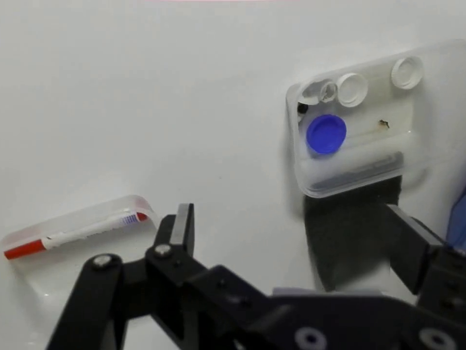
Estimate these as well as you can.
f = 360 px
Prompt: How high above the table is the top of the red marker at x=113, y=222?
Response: 2.0 centimeters

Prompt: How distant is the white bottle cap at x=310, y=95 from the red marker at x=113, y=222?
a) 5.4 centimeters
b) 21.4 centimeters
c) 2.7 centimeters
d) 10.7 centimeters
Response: b

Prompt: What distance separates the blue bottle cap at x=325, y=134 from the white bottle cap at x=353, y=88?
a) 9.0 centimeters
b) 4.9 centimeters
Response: b

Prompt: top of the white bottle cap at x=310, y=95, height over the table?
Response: 1.6 centimeters

